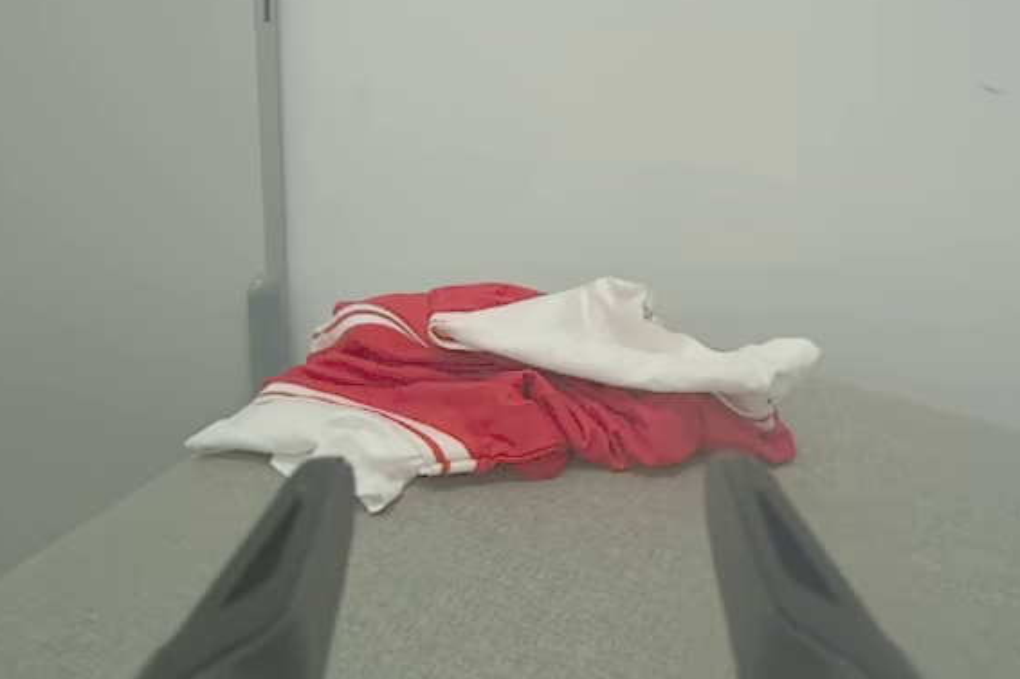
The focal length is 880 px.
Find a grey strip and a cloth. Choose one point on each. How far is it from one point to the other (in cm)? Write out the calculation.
Grey strip: at (265, 298), depth: about 90.3 cm
Cloth: at (465, 379), depth: about 41.4 cm
Offset in the image plane: about 27.7 cm
Depth offset = 90.3 - 41.4 = 48.9 cm
Distance = sqrt(offset in the image plane^2 + depth offset^2) = sqrt(27.7^2 + 48.9^2) = 56.2 cm
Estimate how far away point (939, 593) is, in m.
0.334
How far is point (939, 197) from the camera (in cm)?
61.4
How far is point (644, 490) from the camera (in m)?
0.384
